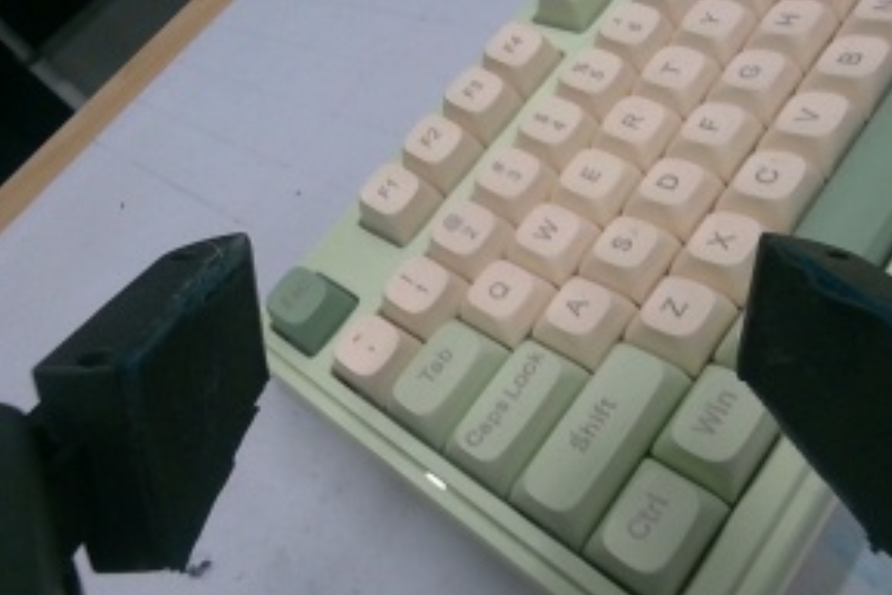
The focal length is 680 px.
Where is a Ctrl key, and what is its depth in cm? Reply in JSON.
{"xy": [667, 515], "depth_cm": 12.0}
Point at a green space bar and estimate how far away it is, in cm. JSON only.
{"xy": [871, 202], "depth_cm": 13.6}
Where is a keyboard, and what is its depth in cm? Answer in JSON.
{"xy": [720, 94], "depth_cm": 16.5}
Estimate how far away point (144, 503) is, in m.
0.074
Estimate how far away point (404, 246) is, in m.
0.181
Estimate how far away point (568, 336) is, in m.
0.145
